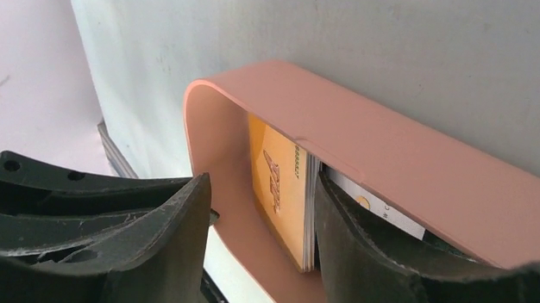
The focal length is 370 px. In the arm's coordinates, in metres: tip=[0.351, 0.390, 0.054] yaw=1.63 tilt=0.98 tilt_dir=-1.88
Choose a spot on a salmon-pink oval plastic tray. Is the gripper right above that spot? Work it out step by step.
Salmon-pink oval plastic tray: pixel (514, 220)
Where the gripper would land: (295, 165)
Offset right in the picture: about 0.079 m
Offset up in the picture: about 0.032 m, after correcting for the viewing angle (in raw pixels, the point is below the landing spot)
Picture right, in the arm's axes = (cos(yaw), sin(yaw)) = (cos(1.63), sin(1.63)) = (-0.059, 0.998)
Picture up, in the arm's axes = (-sin(yaw), cos(yaw)) = (-0.998, -0.059)
Move = offset right * picture right + offset up * picture up = 0.079 * (-0.059, 0.998) + 0.032 * (-0.998, -0.059) = (-0.037, 0.077) m
Goal = tip + move = (0.351, 0.390) + (-0.037, 0.077) = (0.314, 0.467) m
Length of the move = sqrt((-0.037)^2 + 0.077^2) = 0.085 m
Lined up (within 0.02 m)? 0.085 >= 0.02, so no
